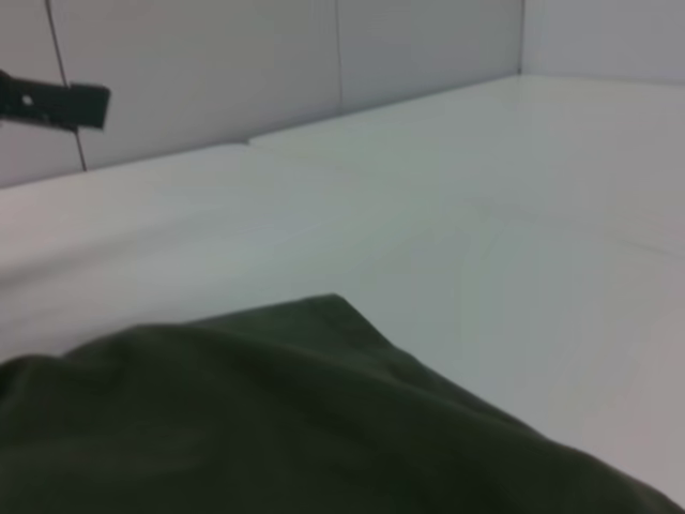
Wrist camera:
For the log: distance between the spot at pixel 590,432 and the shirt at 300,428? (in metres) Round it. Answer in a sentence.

Measured in 3D, the distance from the spot at pixel 590,432 to the shirt at 300,428 is 0.12 metres.

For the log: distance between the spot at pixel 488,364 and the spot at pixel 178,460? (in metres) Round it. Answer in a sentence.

Measured in 3D, the distance from the spot at pixel 488,364 to the spot at pixel 178,460 is 0.15 metres.

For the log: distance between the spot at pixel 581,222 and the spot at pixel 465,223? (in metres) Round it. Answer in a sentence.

Measured in 3D, the distance from the spot at pixel 581,222 to the spot at pixel 465,223 is 0.09 metres.

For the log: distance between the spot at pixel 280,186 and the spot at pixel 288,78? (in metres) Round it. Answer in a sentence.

Measured in 3D, the distance from the spot at pixel 280,186 to the spot at pixel 288,78 is 0.31 metres.

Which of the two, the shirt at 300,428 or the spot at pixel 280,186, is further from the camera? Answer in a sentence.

Seen from the camera, of the shirt at 300,428 and the spot at pixel 280,186 the further one is the spot at pixel 280,186.

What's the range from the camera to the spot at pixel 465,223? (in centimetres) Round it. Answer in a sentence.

Relative to the camera, the spot at pixel 465,223 sits at a depth of 52 centimetres.

